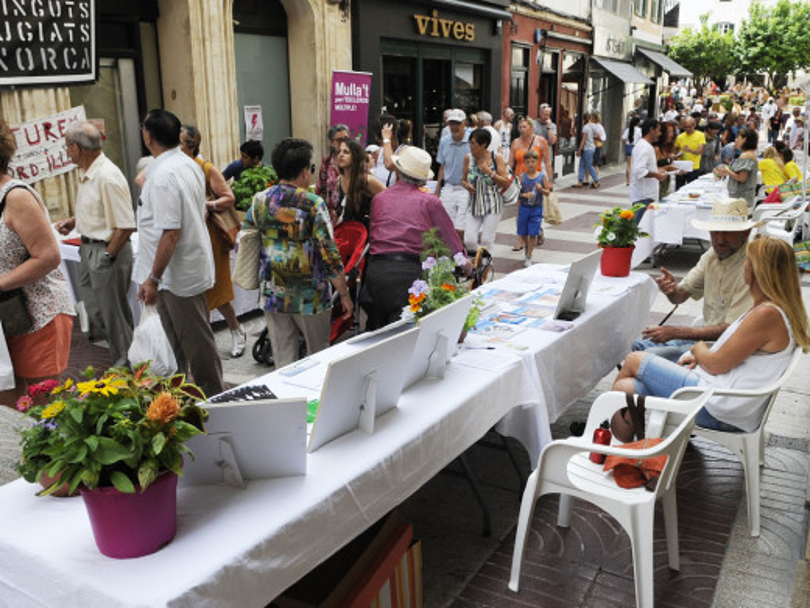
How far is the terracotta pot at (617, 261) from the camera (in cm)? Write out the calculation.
Edge pixels: (600, 261), (631, 261)
Physical span ≈ 21.6 cm
Span in pixels = 631 − 600 = 31 px
Focal length ≈ 740 px
Depth = focal length × physical span / span in pixels = 740 × 21.6 / 31 = 515.6 cm
